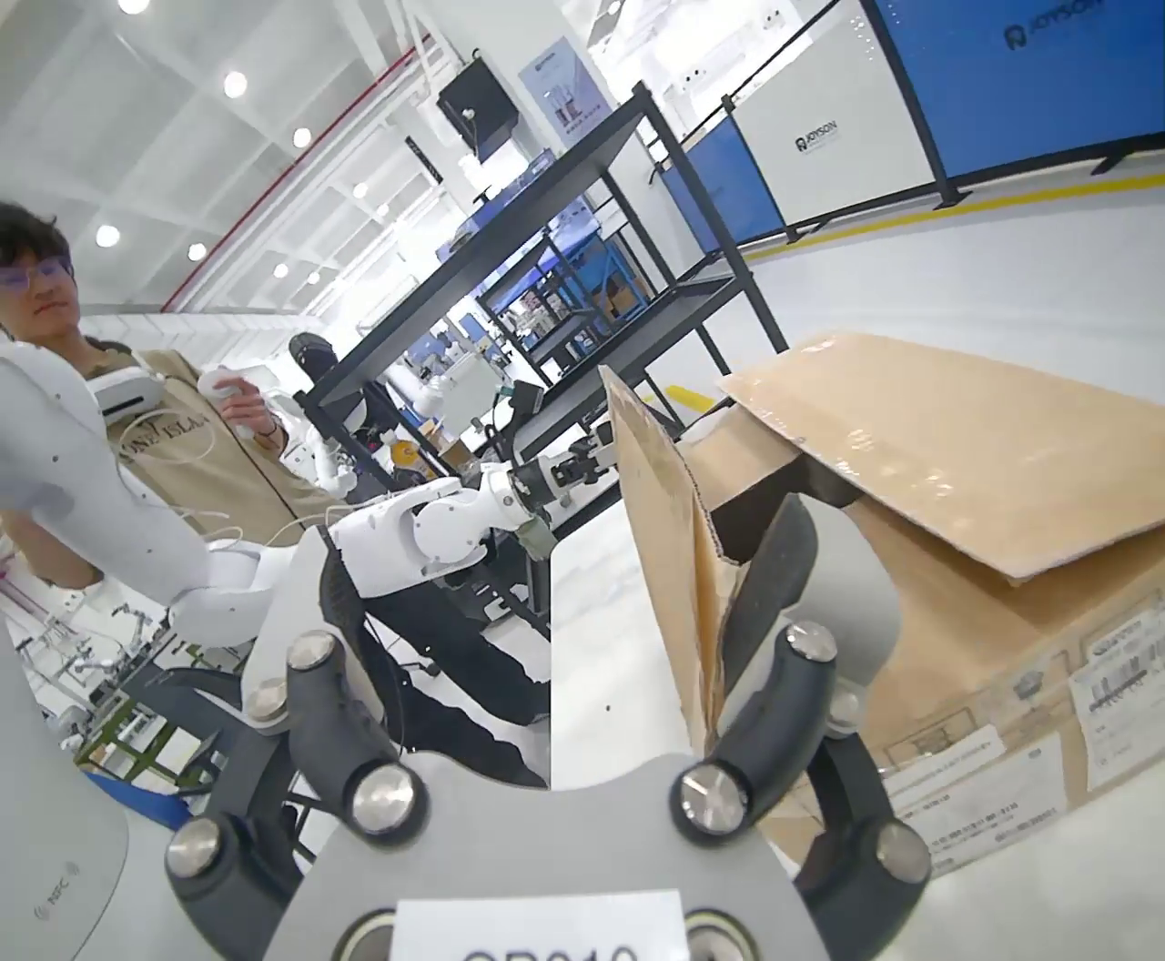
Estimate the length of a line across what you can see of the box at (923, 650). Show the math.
Actual size ≈ 32.3 cm
Edge pixels: (876, 337), (956, 867)
Size in pixels = √((956 - 876)² + (867 - 337)²) = 536 px
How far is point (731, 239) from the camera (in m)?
0.75
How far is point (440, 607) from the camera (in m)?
1.05
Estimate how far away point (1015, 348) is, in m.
1.25
